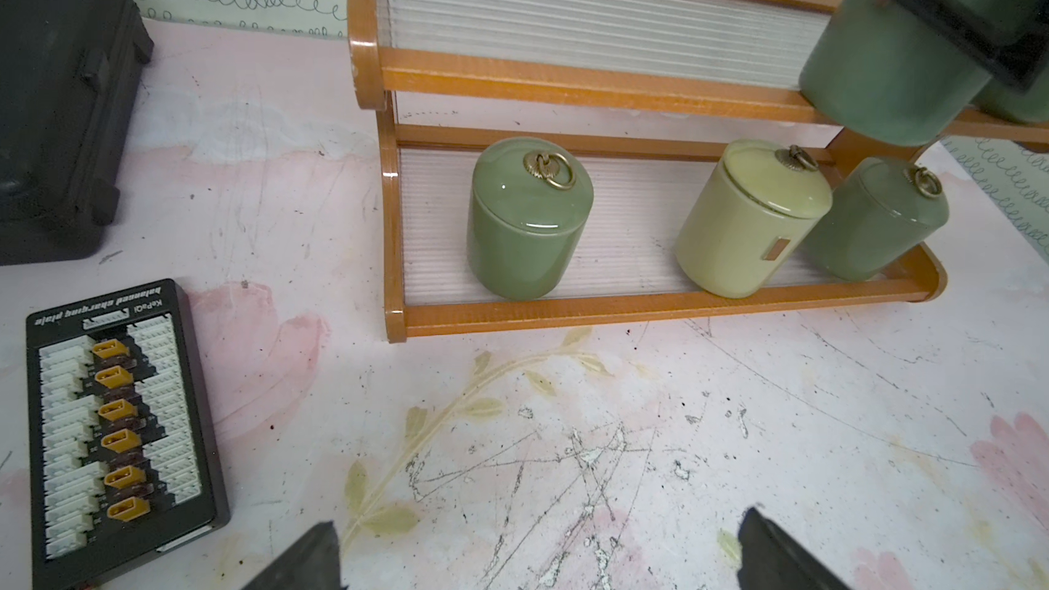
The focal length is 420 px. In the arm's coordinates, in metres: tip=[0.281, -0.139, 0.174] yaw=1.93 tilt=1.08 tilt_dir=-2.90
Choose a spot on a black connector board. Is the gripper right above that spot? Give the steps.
Black connector board: pixel (126, 471)
Where the gripper would land: (482, 584)
Error right in the image ≈ -0.178 m
Error up in the image ≈ 0.042 m
Image right, in the arm's axes = (cos(yaw), sin(yaw)) = (cos(1.93), sin(1.93)) = (-0.352, 0.936)
Image up, in the arm's axes = (-sin(yaw), cos(yaw)) = (-0.936, -0.352)
Move = error right * image right + error up * image up = -0.178 * (-0.352, 0.936) + 0.042 * (-0.936, -0.352) = (0.023, -0.181) m
Goal = tip + move = (0.281, -0.139) + (0.023, -0.181) = (0.304, -0.320) m
Length of the move = sqrt(0.023^2 + (-0.181)^2) = 0.182 m
Lined up (within 0.02 m)? 0.182 >= 0.02, so no
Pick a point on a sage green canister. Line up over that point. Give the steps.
Sage green canister: pixel (532, 184)
Where the gripper would land: (482, 584)
Error right in the image ≈ 0.005 m
Error up in the image ≈ 0.175 m
Image right, in the arm's axes = (cos(yaw), sin(yaw)) = (cos(1.93), sin(1.93)) = (-0.352, 0.936)
Image up, in the arm's axes = (-sin(yaw), cos(yaw)) = (-0.936, -0.352)
Move = error right * image right + error up * image up = 0.005 * (-0.352, 0.936) + 0.175 * (-0.936, -0.352) = (-0.166, -0.057) m
Goal = tip + move = (0.281, -0.139) + (-0.166, -0.057) = (0.115, -0.196) m
Length of the move = sqrt((-0.166)^2 + (-0.057)^2) = 0.176 m
Lined up before the move (within 0.02 m)? 0.176 >= 0.02, so no
